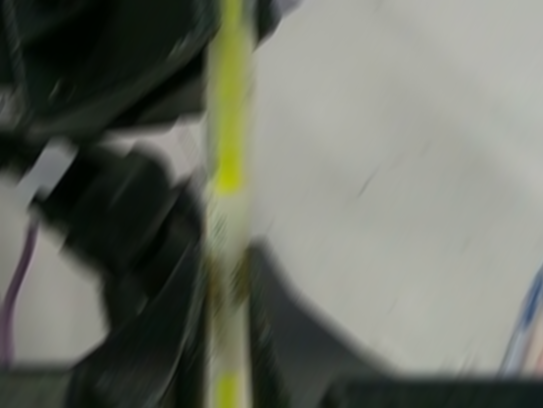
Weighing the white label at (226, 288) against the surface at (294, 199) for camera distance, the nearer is the white label at (226, 288).
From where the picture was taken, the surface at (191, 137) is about 25.4 inches away.
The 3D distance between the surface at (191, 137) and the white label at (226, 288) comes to 20.6 inches.
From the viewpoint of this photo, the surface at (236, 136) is 4.9 inches away.
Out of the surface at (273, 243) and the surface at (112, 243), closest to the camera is the surface at (112, 243).
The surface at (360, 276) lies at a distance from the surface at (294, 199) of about 3.9 inches.
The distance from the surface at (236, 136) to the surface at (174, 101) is 1.9 inches.
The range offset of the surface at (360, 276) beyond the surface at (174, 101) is 12.0 inches.
